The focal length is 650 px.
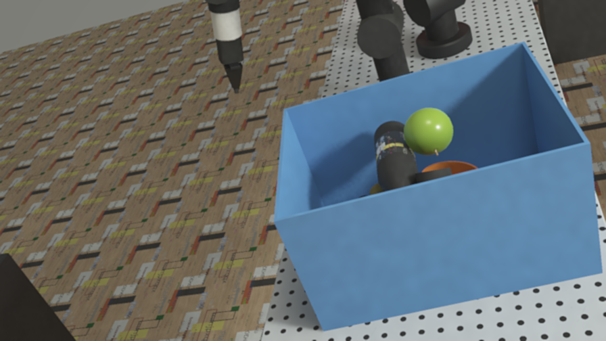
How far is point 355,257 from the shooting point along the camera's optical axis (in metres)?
0.883

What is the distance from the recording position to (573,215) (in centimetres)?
83.5

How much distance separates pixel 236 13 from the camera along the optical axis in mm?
1372

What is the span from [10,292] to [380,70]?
4.108 feet

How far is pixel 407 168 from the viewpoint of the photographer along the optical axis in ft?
3.057

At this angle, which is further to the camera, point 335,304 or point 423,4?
point 423,4

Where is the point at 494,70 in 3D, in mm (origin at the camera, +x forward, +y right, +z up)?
(1044, 308, 160)

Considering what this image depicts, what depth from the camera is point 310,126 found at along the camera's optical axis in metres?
1.109

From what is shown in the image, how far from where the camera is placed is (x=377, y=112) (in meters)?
1.092

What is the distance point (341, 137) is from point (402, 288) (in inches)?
12.30

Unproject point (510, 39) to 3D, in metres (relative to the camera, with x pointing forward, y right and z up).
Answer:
(1.499, 0.479, 0.302)

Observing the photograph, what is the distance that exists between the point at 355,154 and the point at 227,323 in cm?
141.3

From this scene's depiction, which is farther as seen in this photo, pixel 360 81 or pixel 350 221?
pixel 360 81

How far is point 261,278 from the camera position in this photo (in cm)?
251.2

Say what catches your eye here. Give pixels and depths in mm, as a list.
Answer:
- bottle (393, 157): 949 mm

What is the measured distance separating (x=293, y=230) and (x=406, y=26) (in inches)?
41.00

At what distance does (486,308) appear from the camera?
90.5cm

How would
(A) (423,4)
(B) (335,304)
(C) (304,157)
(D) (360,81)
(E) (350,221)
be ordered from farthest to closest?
1. (D) (360,81)
2. (A) (423,4)
3. (C) (304,157)
4. (B) (335,304)
5. (E) (350,221)
